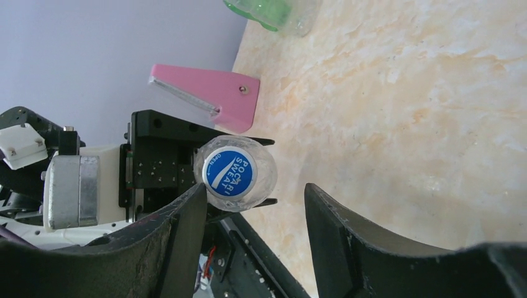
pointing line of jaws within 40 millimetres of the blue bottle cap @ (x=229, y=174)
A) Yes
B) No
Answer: A) Yes
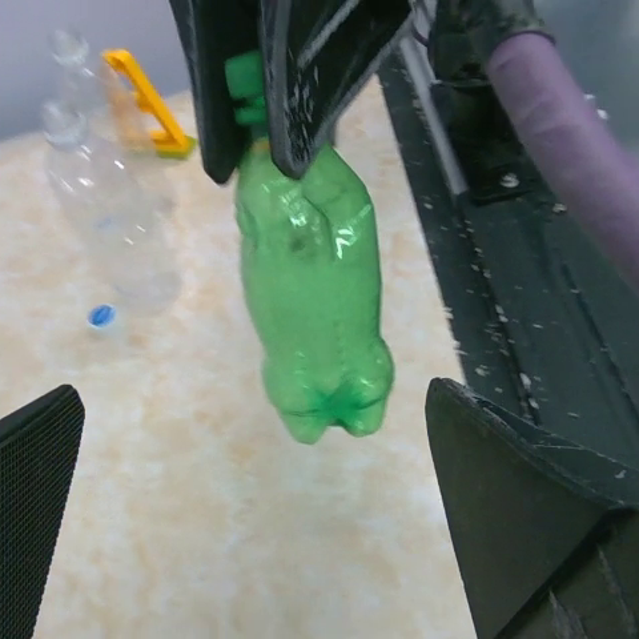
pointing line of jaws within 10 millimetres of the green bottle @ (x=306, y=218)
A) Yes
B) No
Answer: B) No
